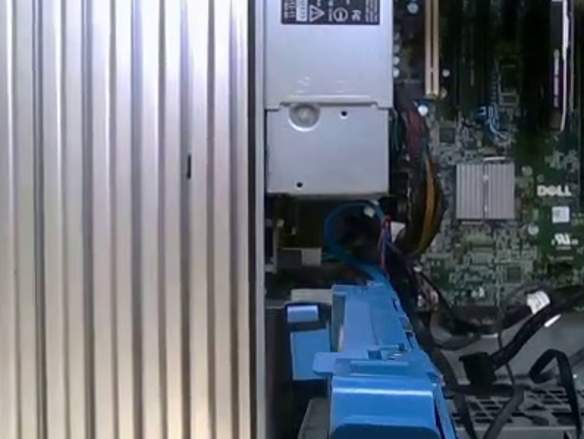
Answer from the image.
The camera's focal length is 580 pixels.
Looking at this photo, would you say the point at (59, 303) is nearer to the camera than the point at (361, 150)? no
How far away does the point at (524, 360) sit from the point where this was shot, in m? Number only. 0.44
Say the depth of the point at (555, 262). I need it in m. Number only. 0.43
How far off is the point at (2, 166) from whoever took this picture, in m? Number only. 0.48
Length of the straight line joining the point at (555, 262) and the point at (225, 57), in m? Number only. 0.30
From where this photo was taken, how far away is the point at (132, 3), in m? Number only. 0.48
